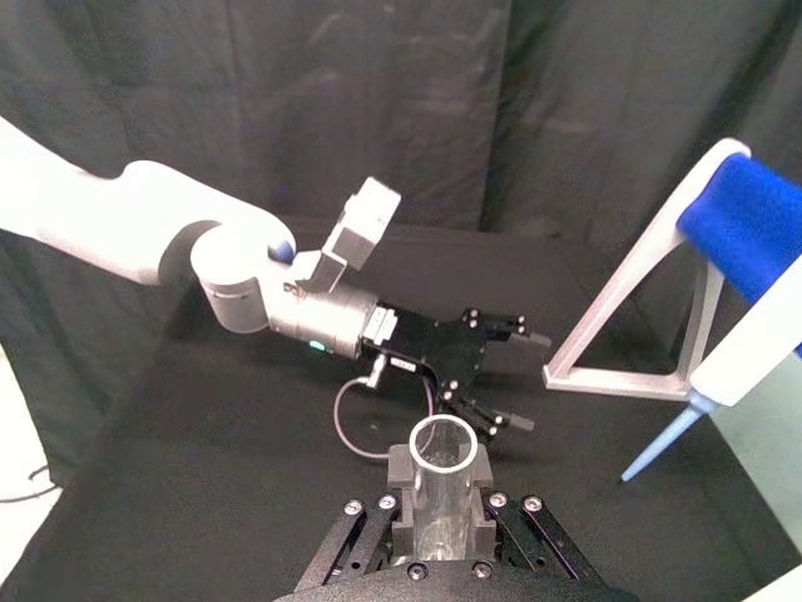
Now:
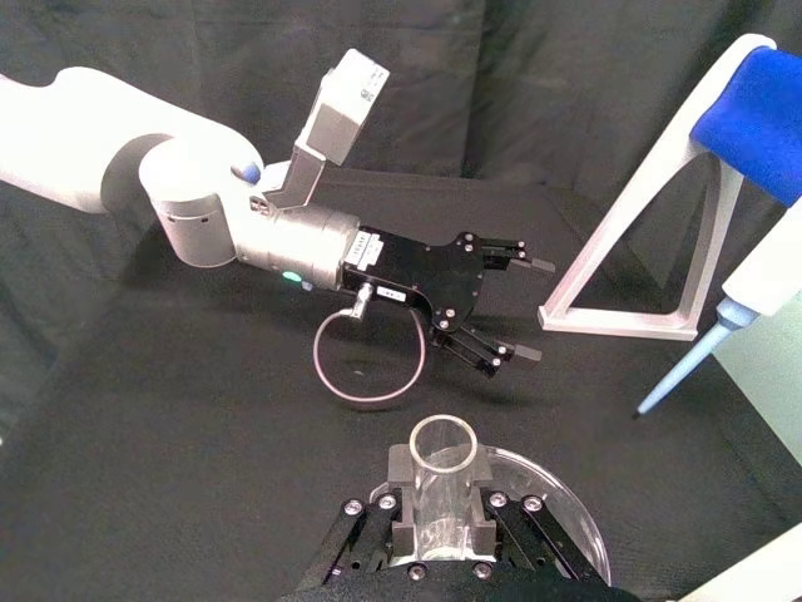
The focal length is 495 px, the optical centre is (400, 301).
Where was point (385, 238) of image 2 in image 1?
[399, 314]
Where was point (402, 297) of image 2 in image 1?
[413, 368]
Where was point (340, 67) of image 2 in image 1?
[360, 193]
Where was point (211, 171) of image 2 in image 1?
[250, 253]
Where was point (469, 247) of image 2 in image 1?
[473, 323]
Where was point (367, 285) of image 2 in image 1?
[382, 356]
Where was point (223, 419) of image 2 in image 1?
[254, 468]
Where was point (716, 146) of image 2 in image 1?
[697, 238]
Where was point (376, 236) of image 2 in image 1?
[391, 311]
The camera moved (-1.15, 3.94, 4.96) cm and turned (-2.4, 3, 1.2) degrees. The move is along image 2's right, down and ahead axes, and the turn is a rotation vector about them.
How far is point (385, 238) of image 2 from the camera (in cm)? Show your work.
Same point in image 1: (399, 314)
Lens distortion: small
Corrected for the turn = (399, 314) rotated by (2.4, -3, -1.2) degrees = (373, 294)
Disparity in y = 294 - 238 = 56 px
Pixels from centre = 294 - 301 = -7 px
Depth = (focal length · move down - pixels from centre · move ahead) / disparity = (495 · 3.94 - (-7) · 4.96) / 56 = (1950.3 - (-34.72)) / 56 = 1985.02 / 56 = 35.4 cm
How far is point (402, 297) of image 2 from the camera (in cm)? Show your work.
Same point in image 1: (413, 368)
Lens distortion: small
Corrected for the turn = (413, 368) rotated by (2.4, -3, -1.2) degrees = (388, 347)
Disparity in y = 347 - 297 = 50 px
Pixels from centre = 347 - 301 = 46 px
Depth = (focal length · move down - pixels from centre · move ahead) / disparity = (495 · 3.94 - 46 · 4.96) / 50 = (1950.3 - 228.16) / 50 = 1722.14 / 50 = 34.4 cm
